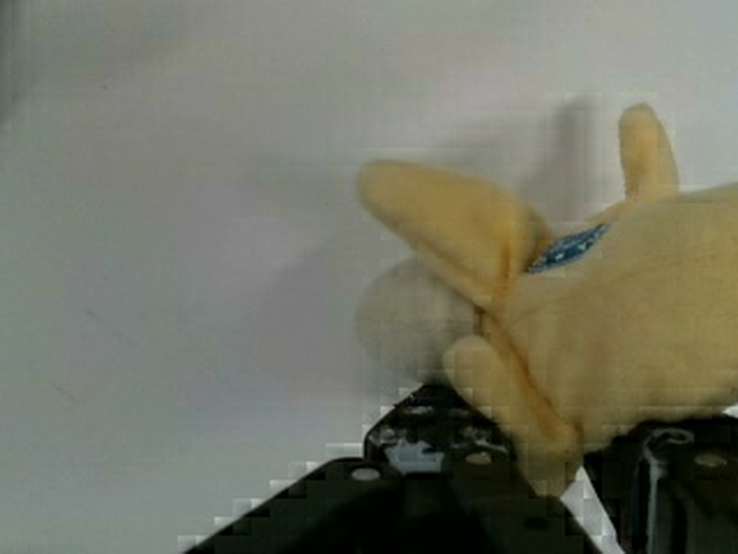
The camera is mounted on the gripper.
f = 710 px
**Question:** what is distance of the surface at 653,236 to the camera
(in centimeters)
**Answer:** 14 centimetres.

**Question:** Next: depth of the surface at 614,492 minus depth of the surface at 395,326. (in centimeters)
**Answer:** -4 centimetres.

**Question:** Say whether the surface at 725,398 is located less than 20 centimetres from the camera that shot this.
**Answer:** Yes.

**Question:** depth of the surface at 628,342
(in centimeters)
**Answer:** 13 centimetres.

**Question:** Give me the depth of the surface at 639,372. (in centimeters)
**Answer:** 13 centimetres.

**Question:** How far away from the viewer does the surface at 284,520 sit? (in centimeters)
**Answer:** 9 centimetres.

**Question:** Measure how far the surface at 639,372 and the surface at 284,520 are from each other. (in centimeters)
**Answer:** 7 centimetres.

